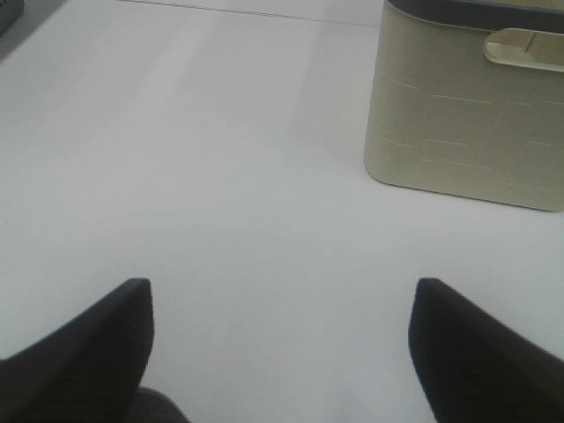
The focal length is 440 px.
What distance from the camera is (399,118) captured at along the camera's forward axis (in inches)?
15.41

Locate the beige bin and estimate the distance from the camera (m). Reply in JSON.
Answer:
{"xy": [458, 115], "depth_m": 0.370}

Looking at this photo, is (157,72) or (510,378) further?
(157,72)

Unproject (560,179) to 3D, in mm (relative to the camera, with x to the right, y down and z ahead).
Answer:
(251, -15, 401)

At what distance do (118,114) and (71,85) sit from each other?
8.7cm

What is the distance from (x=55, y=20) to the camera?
2.152 feet

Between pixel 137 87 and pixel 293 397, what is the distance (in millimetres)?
415

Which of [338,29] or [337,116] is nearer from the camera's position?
[337,116]

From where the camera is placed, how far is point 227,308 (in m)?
0.377

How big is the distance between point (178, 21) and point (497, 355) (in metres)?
0.675

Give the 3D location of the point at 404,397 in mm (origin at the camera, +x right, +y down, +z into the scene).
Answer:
(91, 151, 334)

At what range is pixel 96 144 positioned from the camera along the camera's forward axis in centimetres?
49.8

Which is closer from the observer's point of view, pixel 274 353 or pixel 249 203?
pixel 274 353

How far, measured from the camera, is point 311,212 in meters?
0.441

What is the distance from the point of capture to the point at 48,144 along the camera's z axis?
1.627ft

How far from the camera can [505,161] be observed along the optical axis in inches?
15.71

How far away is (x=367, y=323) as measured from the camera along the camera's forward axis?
37.0 cm

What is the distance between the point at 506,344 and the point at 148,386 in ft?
1.027
